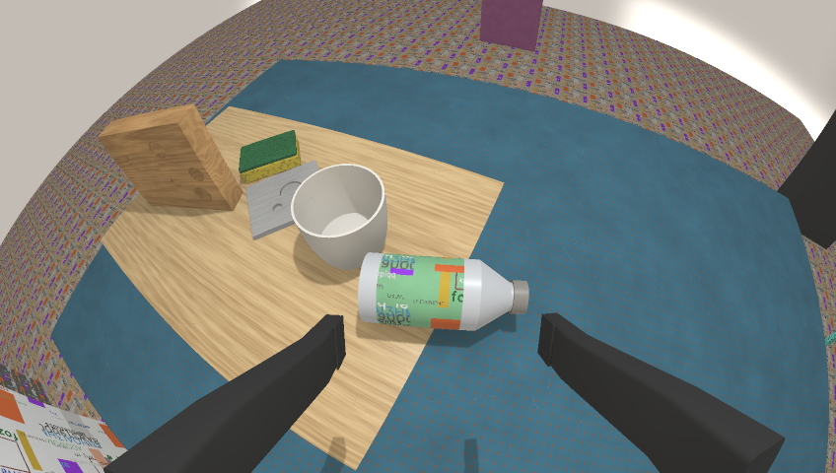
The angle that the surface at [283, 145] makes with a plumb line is 90°.
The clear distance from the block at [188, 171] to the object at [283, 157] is 15 mm.
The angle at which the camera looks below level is 56°.
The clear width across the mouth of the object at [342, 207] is 86 mm.
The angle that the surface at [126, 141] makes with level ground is 90°.
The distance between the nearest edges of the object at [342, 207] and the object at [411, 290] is 8 mm.
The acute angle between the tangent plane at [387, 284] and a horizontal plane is 18°.
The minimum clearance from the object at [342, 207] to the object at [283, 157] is 108 mm.
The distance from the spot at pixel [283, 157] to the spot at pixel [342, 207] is 124 mm.
